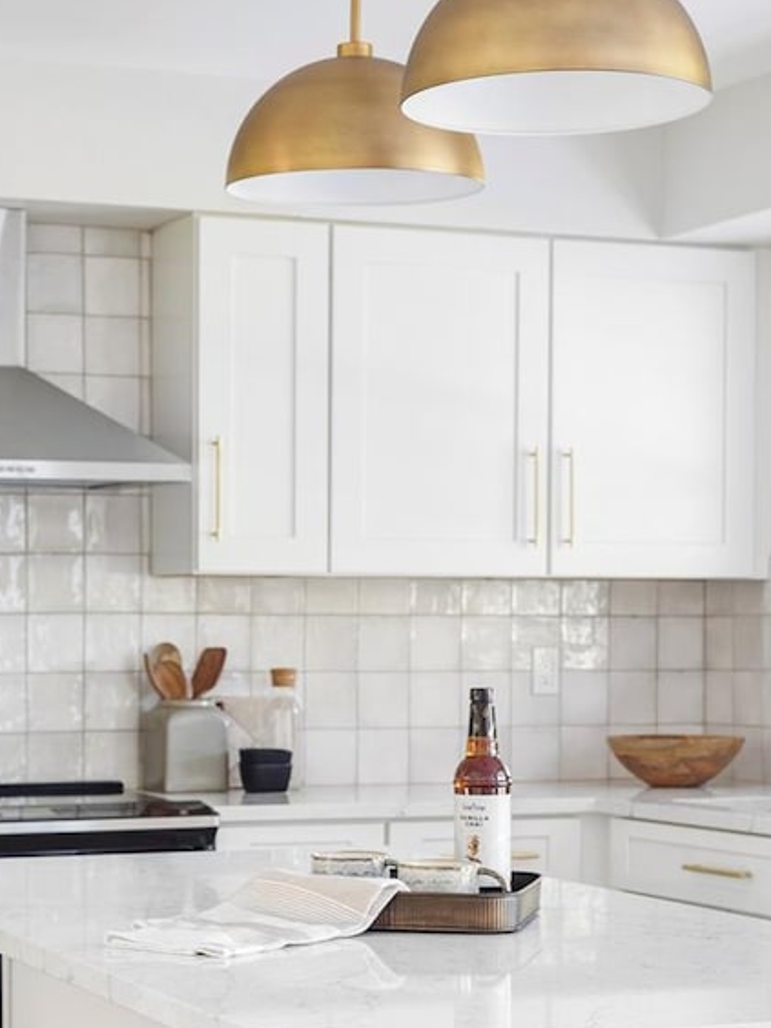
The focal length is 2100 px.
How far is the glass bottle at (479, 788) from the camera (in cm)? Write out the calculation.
Endpoints: (479, 687), (484, 873)
Physical size ≈ 23.4 cm
Apparent size = √((484 − 479)² + (873 − 687)²) = 186 px
Distance from the camera = focal length × physical size ÷ apparent size = 2100 × 23.4 ÷ 186 = 264.2 cm
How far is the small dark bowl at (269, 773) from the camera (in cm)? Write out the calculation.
Endpoints: (238, 770), (292, 770)
Physical size ≈ 12.5 cm
Apparent size = 292 − 238 = 54 px
Distance from the camera = focal length × physical size ÷ apparent size = 2100 × 12.5 ÷ 54 = 486.1 cm
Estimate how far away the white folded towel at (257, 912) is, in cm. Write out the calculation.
Endpoints: (111, 944), (406, 888)
Physical size ≈ 36.2 cm
Apparent size = √((406 − 111)² + (944 − 888)²) = 300 px
Distance from the camera = focal length × physical size ÷ apparent size = 2100 × 36.2 ÷ 300 = 253.4 cm
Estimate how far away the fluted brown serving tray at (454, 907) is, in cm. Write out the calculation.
Endpoints: (370, 929), (540, 900)
Physical size ≈ 21.0 cm
Apparent size = √((540 − 370)² + (929 − 900)²) = 172 px
Distance from the camera = focal length × physical size ÷ apparent size = 2100 × 21.0 ÷ 172 = 256.4 cm
